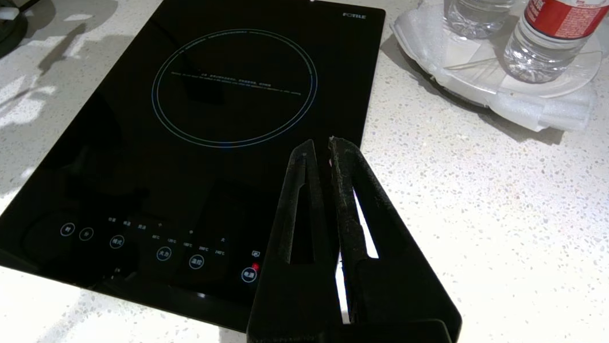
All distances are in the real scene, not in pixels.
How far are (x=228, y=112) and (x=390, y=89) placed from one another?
0.608 ft

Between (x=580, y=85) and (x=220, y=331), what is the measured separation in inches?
16.45

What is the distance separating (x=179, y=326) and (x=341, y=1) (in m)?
0.45

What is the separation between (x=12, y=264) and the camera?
1.040 feet

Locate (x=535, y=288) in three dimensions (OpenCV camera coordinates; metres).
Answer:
(0.191, 0.097, 0.308)

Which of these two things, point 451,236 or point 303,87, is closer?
point 451,236

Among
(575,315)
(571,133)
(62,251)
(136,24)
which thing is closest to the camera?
(575,315)

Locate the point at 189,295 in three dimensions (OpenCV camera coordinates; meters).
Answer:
(-0.093, 0.100, 0.301)

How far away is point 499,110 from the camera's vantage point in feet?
1.22

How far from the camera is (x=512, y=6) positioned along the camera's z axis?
1.304 ft

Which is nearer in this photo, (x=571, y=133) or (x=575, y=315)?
(x=575, y=315)

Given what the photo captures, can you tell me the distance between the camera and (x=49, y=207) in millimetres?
344

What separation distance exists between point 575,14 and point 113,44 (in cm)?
51.0

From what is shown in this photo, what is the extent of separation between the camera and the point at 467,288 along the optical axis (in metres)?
0.31

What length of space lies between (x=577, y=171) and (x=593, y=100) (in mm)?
73

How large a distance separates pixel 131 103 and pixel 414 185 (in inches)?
12.58

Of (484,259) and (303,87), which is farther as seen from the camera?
(303,87)

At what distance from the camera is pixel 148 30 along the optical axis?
481 mm

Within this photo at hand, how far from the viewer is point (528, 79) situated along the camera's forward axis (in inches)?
15.25

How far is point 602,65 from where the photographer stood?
17.56 inches

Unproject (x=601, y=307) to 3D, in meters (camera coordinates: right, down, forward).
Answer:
(0.239, 0.109, 0.300)

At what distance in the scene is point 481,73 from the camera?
0.39 metres

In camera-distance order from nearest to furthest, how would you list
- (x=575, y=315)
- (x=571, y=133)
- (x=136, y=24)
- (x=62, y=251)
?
1. (x=575, y=315)
2. (x=62, y=251)
3. (x=571, y=133)
4. (x=136, y=24)
